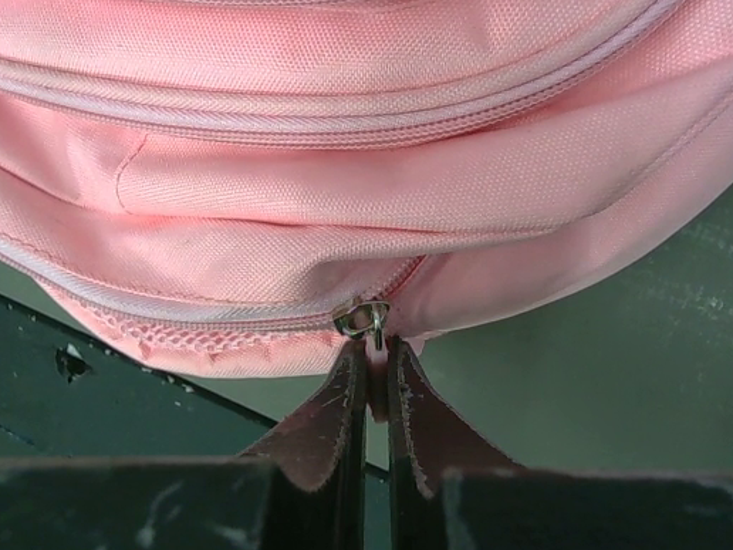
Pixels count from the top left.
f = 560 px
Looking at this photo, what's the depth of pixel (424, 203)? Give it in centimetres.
11.7 centimetres
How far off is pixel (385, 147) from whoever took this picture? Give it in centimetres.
12.3 centimetres
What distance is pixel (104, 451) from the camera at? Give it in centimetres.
26.3 centimetres
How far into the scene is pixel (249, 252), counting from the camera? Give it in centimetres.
12.9 centimetres
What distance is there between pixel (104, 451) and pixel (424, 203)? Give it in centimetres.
22.1 centimetres
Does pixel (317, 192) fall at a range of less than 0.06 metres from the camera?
No
